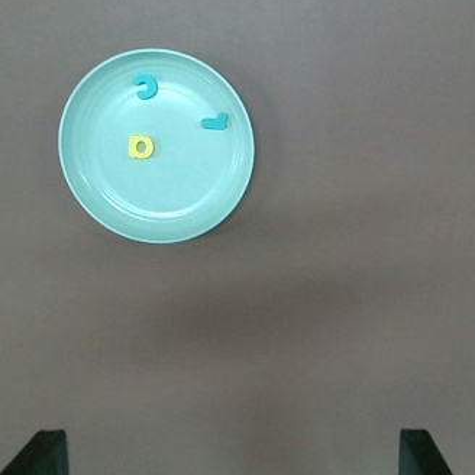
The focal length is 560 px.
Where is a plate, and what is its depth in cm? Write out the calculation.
Pixel: (155, 135)
Edges: (60, 146), (254, 146)
Size in pixels = 254 - 60 = 194 px
Actual size ≈ 19.7 cm
Depth = focal length · actual size / size in pixels = 560 · 19.7 / 194 = 56.9 cm
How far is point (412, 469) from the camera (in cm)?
13.5
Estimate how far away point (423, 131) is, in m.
0.605
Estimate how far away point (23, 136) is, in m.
0.584
